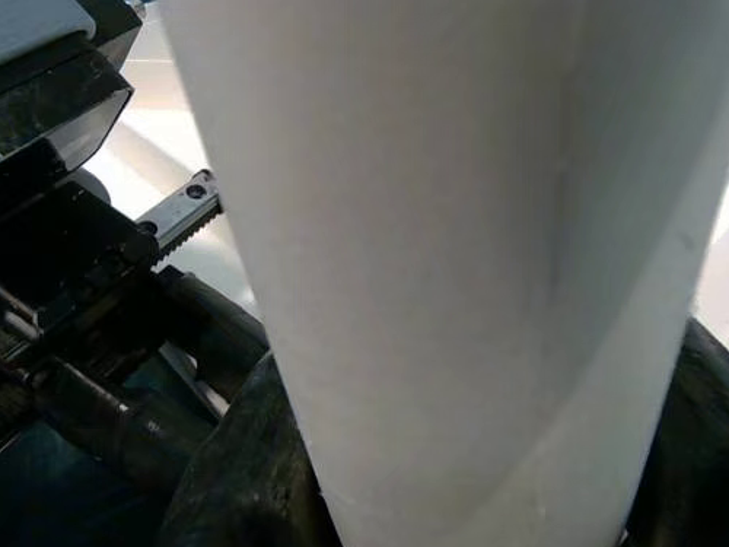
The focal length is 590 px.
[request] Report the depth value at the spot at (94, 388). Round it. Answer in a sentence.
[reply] The spot at (94, 388) appears at a camera distance of 12cm.
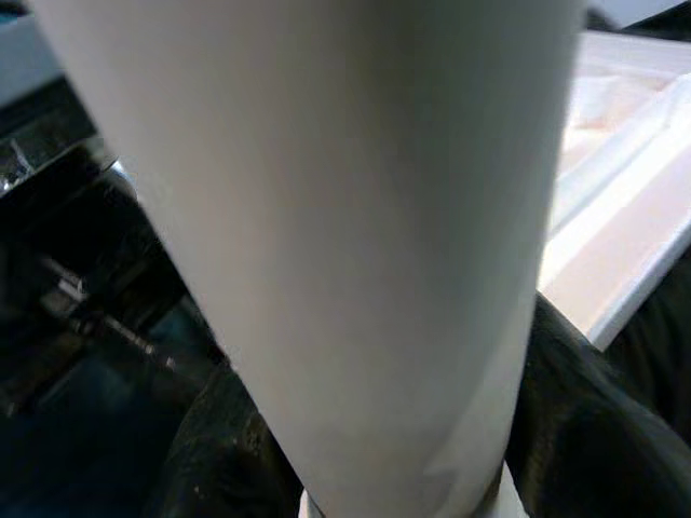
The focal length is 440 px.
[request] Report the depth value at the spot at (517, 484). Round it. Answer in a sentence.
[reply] The spot at (517, 484) appears at a camera distance of 6cm.
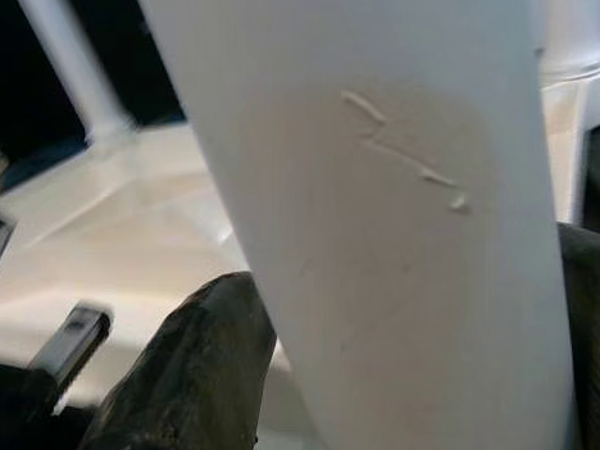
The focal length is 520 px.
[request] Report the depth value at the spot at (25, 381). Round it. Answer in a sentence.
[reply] The spot at (25, 381) appears at a camera distance of 12cm.
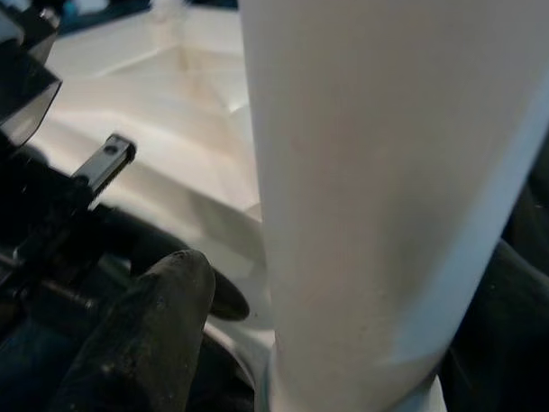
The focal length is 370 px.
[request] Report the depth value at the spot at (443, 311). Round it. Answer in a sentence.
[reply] The spot at (443, 311) appears at a camera distance of 6cm.
